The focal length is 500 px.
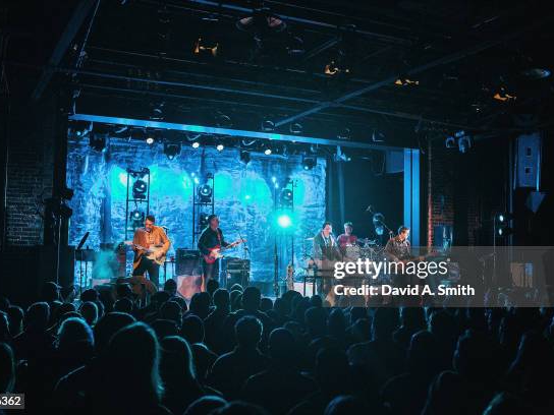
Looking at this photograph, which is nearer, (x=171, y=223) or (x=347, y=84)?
(x=347, y=84)

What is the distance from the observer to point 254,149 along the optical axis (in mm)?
15714

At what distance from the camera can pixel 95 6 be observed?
22.4ft

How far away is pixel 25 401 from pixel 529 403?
121 inches

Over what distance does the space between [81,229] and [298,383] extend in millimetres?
13009

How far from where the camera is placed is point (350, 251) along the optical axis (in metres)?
12.4

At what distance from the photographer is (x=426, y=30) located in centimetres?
853

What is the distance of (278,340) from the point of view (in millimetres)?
3218

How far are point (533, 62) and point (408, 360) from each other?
19.7 feet

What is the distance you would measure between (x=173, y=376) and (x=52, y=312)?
3044 millimetres

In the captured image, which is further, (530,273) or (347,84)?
(530,273)

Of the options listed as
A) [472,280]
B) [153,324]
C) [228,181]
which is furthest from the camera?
[228,181]

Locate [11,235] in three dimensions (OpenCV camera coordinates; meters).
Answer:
(-5.08, 0.54, 9.56)

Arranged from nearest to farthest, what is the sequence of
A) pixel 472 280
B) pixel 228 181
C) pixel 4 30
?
pixel 4 30
pixel 472 280
pixel 228 181

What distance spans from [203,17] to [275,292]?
25.2 ft

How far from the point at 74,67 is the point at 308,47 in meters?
4.53

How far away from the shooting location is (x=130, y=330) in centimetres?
219

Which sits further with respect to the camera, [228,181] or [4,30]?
[228,181]

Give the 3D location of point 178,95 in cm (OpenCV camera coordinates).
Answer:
(-217, -248, 1107)

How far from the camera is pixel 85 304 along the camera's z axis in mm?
5098

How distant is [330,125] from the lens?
45.0ft

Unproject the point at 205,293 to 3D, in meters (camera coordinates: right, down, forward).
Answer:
(-0.85, 1.02, 5.94)

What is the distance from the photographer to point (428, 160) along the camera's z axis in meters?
14.7
